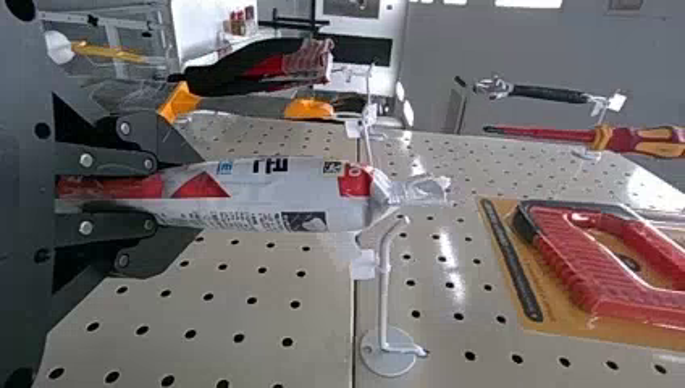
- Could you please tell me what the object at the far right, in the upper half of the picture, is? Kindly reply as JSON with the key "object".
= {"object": "screwdriver"}
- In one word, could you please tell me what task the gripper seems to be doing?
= Grasping
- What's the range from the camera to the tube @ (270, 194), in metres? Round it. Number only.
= 0.11
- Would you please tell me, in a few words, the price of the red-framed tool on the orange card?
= Sorry, the photo can't tell.
